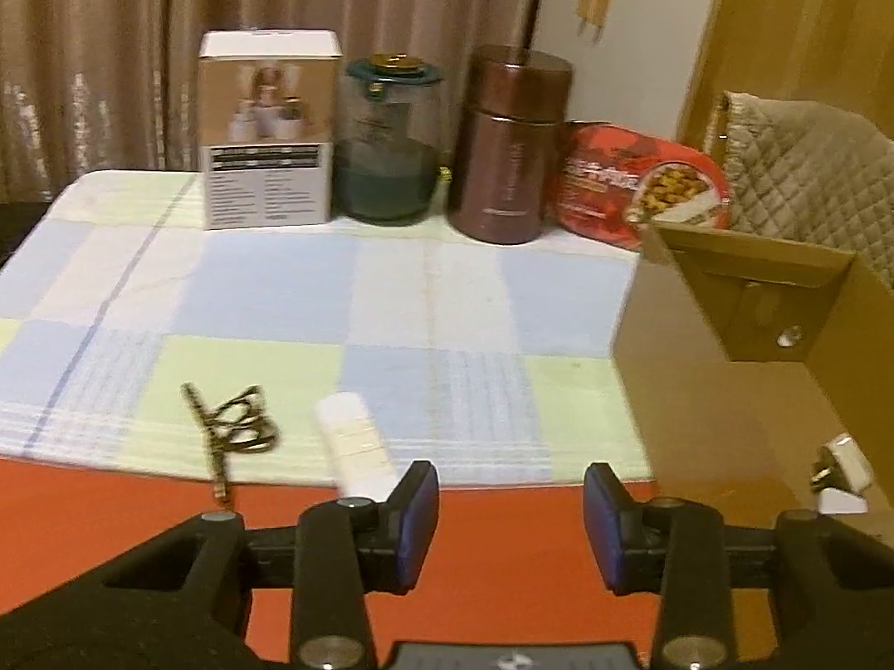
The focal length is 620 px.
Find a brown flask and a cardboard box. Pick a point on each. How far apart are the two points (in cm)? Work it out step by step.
Brown flask: at (505, 155), depth ~ 60.4 cm
Cardboard box: at (265, 84), depth ~ 50.8 cm
Offset in the image plane ~ 22.5 cm
Depth offset = 60.4 - 50.8 = 9.6 cm
Distance = sqrt(offset in the image plane**2 + depth offset**2) = sqrt(22.5**2 + 9.6**2) = 24.5 cm
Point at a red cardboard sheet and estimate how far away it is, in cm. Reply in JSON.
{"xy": [537, 586], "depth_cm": 34.0}
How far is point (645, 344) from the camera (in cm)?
45.3
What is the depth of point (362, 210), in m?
0.63
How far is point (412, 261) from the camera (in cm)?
59.7
